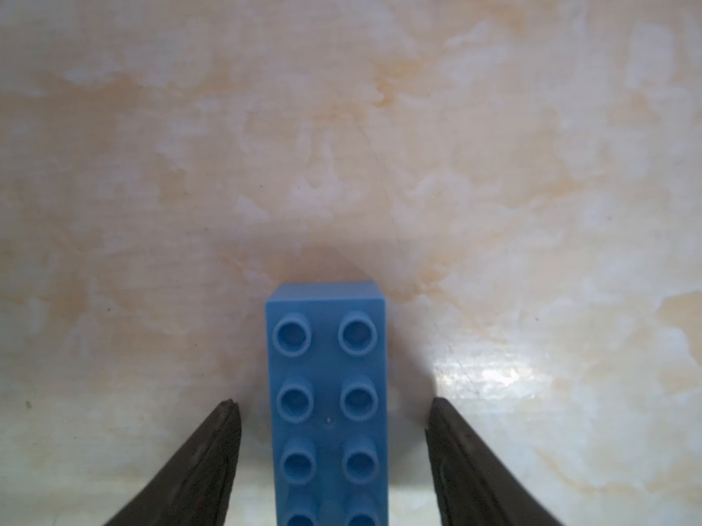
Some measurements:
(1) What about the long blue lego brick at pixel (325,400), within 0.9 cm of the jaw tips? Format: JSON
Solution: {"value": false}
